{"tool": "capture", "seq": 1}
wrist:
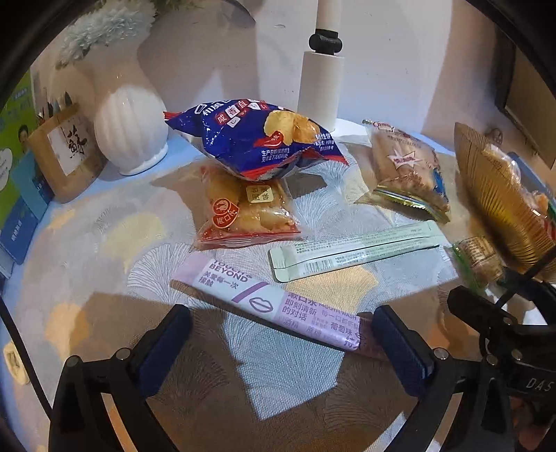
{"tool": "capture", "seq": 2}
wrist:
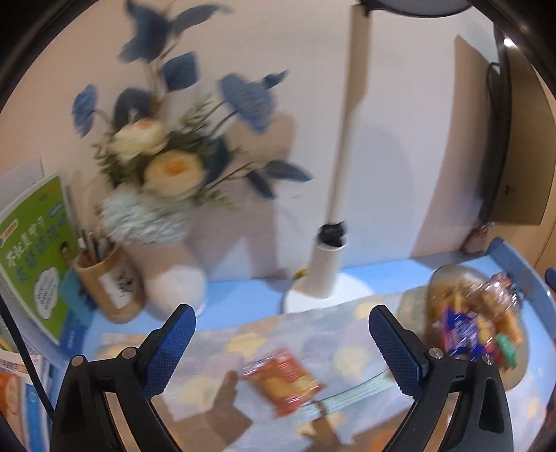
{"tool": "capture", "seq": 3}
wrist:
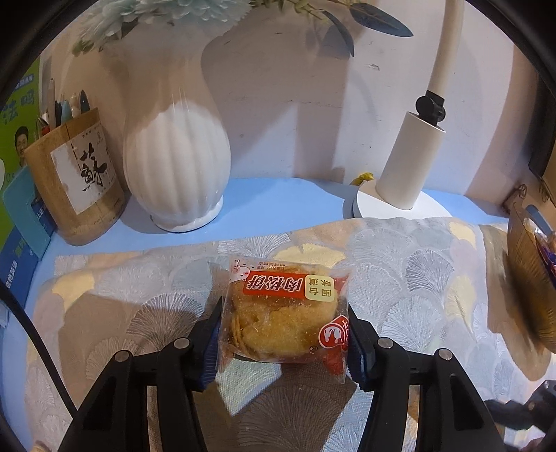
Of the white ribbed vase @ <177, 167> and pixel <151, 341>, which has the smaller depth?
pixel <151, 341>
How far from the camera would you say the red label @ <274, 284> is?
4.2 inches
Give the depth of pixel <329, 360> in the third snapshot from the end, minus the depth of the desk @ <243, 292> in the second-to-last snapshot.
-10.4 inches
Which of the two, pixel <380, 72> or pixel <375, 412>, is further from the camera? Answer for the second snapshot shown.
pixel <380, 72>
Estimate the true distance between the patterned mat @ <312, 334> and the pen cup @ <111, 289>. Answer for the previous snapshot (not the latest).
11.7 inches
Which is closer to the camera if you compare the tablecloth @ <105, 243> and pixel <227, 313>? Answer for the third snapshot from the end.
pixel <227, 313>
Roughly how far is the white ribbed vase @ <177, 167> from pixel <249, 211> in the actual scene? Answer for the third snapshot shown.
3.5 inches
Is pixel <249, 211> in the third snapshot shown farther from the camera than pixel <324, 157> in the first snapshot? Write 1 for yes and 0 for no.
1
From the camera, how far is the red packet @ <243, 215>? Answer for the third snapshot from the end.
4.8 inches
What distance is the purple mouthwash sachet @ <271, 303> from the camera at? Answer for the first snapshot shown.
4.1 inches
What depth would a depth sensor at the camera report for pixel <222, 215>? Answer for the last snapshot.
7.7 inches
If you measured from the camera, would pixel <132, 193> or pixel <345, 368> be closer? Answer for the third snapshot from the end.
pixel <345, 368>
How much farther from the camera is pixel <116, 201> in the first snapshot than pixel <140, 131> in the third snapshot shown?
2.4 inches
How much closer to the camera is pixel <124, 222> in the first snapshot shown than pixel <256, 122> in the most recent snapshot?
1.9 inches
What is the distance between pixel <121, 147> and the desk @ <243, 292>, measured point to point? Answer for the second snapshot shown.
11.4 inches
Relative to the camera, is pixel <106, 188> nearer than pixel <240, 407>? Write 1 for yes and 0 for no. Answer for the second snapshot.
0
